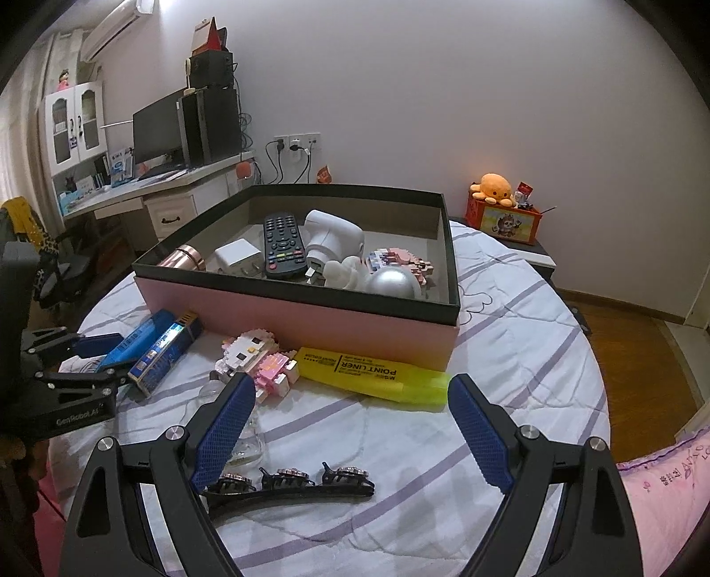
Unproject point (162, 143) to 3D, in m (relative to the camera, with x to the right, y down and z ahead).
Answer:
(-1.029, -0.885, 1.049)

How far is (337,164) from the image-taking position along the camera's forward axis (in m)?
1.197

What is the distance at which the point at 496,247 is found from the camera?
1.032 ft

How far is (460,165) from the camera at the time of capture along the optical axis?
1076mm

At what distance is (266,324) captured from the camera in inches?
7.08

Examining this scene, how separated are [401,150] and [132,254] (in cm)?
226.2

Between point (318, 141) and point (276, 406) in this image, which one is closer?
point (276, 406)

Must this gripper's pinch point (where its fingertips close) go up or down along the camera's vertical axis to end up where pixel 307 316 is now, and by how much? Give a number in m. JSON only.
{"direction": "up", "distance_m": 0.029}

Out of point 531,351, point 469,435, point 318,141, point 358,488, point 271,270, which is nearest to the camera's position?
point 469,435

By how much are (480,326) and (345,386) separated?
4.74 inches

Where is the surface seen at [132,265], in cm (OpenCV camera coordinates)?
(-20.1, -3.6, 19.4)

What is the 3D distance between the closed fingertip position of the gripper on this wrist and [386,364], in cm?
4.1

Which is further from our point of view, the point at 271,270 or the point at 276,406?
the point at 271,270

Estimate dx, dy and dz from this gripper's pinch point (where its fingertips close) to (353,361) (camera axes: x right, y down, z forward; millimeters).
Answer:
(2, -1, 39)

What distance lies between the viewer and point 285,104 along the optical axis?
40.58 inches

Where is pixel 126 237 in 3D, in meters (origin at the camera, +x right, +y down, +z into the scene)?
(-1.913, -0.572, 1.722)

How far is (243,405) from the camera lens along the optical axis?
0.097 metres

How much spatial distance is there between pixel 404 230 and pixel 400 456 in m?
0.272

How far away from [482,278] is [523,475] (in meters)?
0.238

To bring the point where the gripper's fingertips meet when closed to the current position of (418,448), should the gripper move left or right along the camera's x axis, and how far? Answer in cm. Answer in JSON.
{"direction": "right", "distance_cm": 3.6}

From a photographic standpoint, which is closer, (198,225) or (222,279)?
(222,279)

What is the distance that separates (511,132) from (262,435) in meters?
1.401

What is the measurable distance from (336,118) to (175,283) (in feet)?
3.963

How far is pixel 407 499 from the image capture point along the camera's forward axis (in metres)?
0.107

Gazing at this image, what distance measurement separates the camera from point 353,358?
17.0cm

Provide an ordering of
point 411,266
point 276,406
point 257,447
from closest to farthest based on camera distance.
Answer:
1. point 257,447
2. point 276,406
3. point 411,266

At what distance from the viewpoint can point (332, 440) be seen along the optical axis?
0.451ft
